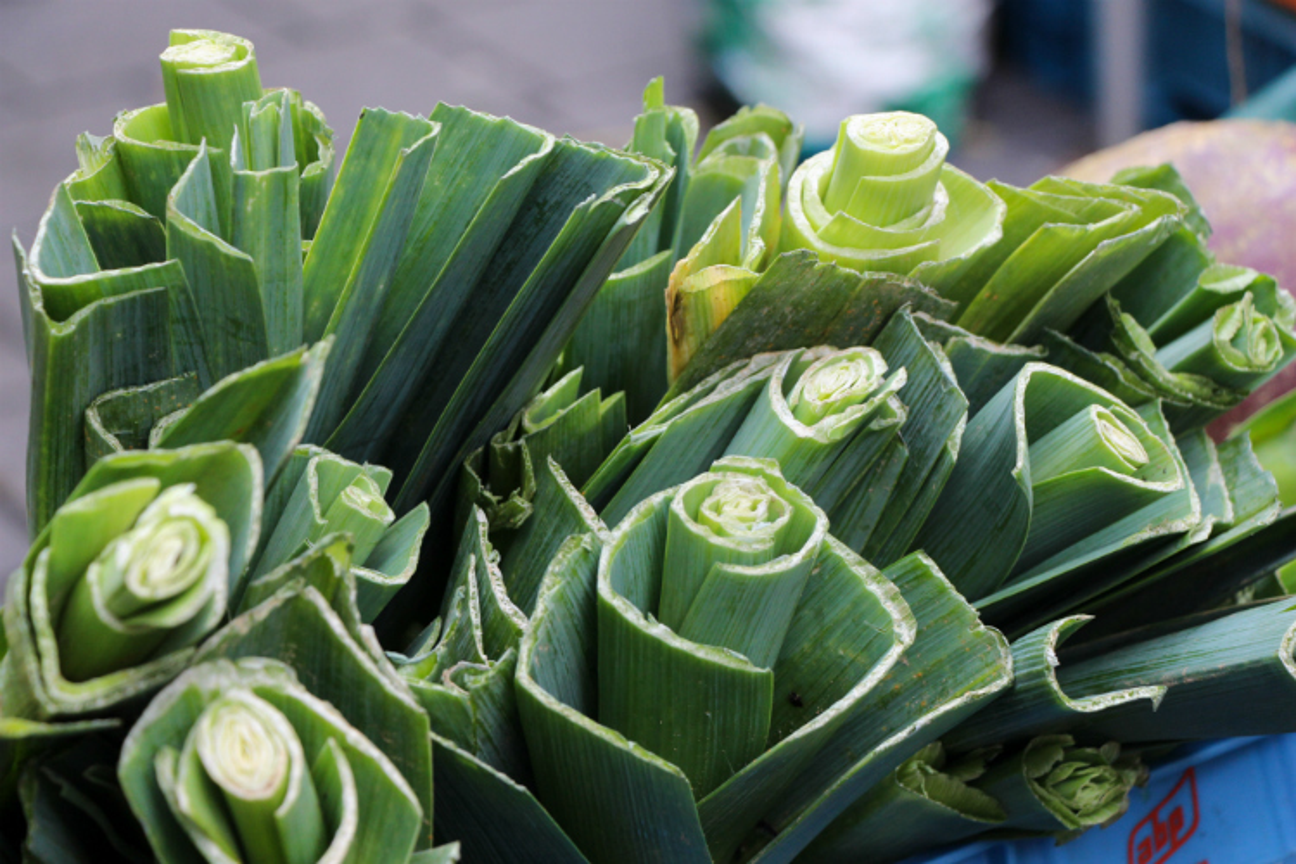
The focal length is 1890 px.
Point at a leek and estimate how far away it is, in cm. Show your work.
Location: (168, 249)
Edge pixels: (30, 526), (254, 52)
Span in the image = sqrt((254 - 30)**2 + (526 - 52)**2) = 524 px
Real span ~ 16.2 cm
Distance from the camera = focal length * real span / span in the image = 1890 * 16.2 / 524 = 58.4 cm
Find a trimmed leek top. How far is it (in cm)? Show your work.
Location: (705, 614)
Edge pixels: (667, 759), (743, 462)
Span in the image = sqrt((743 - 667)**2 + (759 - 462)**2) = 307 px
Real span ~ 8.9 cm
Distance from the camera = focal length * real span / span in the image = 1890 * 8.9 / 307 = 54.8 cm
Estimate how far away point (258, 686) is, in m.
0.476
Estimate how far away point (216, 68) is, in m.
0.623
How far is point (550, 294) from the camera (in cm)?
61.7
